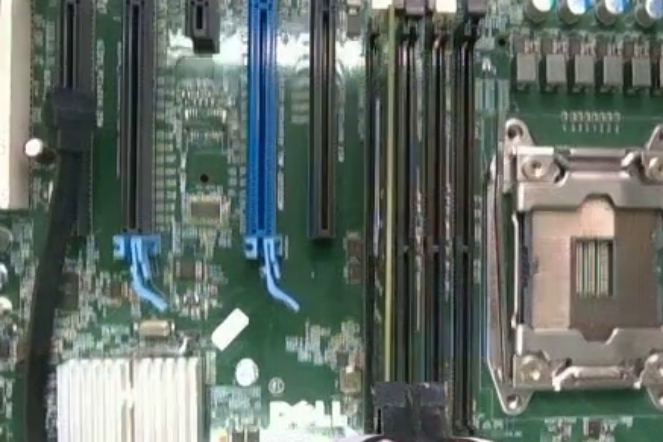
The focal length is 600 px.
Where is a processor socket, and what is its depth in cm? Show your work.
Location: (589, 263)
Endpoints: (588, 149), (592, 388)
Span in the image = √((592 - 588)² + (388 - 149)²) = 239 px
Physical span ≈ 8.3 cm
Depth = focal length × physical span / span in the image = 600 × 8.3 / 239 = 20.8 cm
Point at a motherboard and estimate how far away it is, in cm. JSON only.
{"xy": [454, 123], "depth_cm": 20.6}
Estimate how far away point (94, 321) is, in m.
0.20
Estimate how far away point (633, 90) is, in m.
0.21
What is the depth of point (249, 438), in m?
0.20
